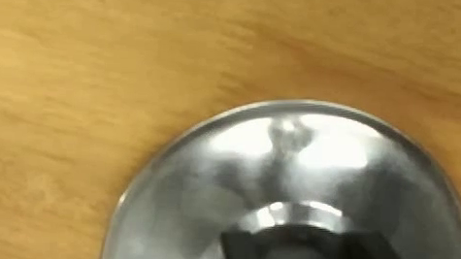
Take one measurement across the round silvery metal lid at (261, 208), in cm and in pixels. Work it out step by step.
Real size ≈ 8.8 cm
Edge pixels: (110, 224), (454, 189)
Apparent size = √((454 - 110)² + (224 - 189)²) = 346 px
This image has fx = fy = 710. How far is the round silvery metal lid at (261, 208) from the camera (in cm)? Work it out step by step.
Distance = focal length · real size / apparent size = 710 · 8.8 / 346 = 18.1 cm
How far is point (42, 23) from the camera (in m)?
0.177
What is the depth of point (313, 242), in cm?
17.2
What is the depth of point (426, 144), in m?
0.184
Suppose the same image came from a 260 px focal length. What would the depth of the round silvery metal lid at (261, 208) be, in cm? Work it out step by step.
Distance = focal length · real size / apparent size = 260 · 8.8 / 346 = 6.6 cm
